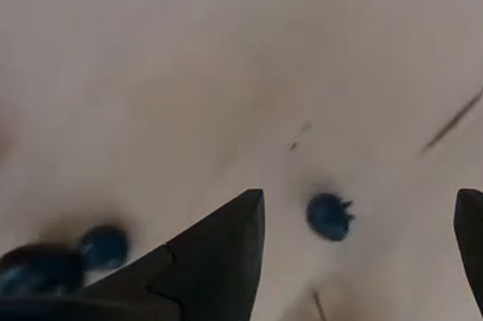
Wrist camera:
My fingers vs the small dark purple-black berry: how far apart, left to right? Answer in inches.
Left: 0.1 inches
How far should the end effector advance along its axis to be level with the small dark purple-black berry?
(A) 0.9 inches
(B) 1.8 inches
B
